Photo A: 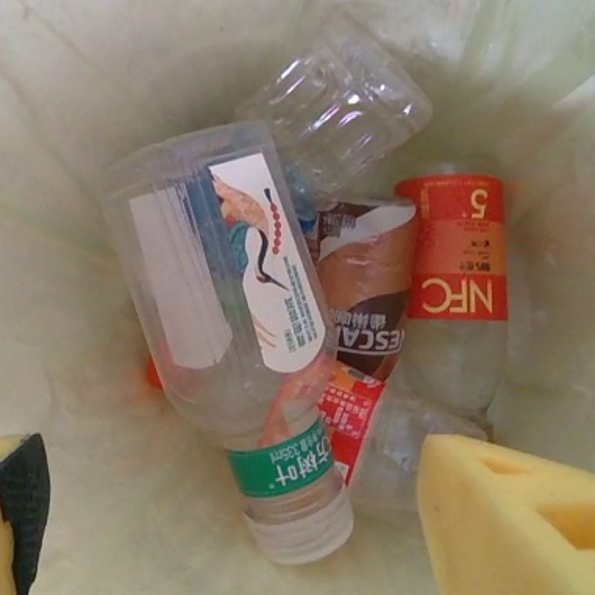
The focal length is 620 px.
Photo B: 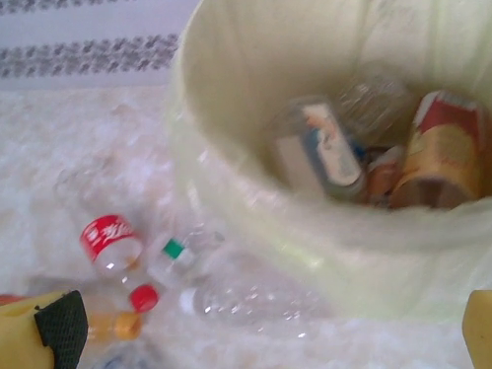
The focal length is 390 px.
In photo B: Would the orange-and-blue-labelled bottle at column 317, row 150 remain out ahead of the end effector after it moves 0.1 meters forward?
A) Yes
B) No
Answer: A
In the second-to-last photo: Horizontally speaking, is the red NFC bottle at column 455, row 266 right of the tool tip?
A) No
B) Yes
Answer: B
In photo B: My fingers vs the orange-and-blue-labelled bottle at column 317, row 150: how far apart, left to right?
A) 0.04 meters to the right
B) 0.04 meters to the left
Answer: A
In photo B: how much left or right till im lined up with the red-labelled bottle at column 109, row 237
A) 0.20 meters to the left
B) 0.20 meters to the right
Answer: A
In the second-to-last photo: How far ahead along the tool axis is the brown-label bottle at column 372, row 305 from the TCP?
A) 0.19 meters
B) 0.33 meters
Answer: A
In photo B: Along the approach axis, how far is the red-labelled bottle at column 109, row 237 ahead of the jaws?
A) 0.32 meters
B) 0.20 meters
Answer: A
